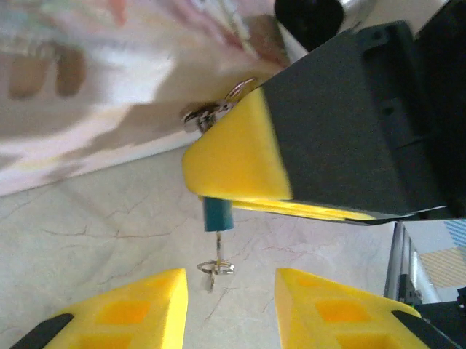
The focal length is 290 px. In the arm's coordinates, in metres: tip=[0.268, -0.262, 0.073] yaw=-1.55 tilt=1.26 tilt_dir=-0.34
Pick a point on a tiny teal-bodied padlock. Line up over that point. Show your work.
Tiny teal-bodied padlock: at (216, 215)
Going straight down, the gripper lands at: (131, 309)
Offset right in the picture: about -0.009 m, ignoring height (the point only appears right of the landing spot because of the viewpoint)
Offset up in the picture: about 0.022 m
Picture right, in the arm's axes = (cos(yaw), sin(yaw)) = (cos(-1.55), sin(-1.55)) = (0.021, -1.000)
Picture up, in the arm's axes = (-sin(yaw), cos(yaw)) = (1.000, 0.021)
Move = offset right * picture right + offset up * picture up = -0.009 * (0.021, -1.000) + 0.022 * (1.000, 0.021) = (0.022, 0.009) m
Goal = tip + move = (0.268, -0.262) + (0.022, 0.009) = (0.290, -0.253) m
Distance to move = sqrt(0.022^2 + 0.009^2) = 0.024 m
Lined up already (within 0.02 m)? 0.024 >= 0.02, so no
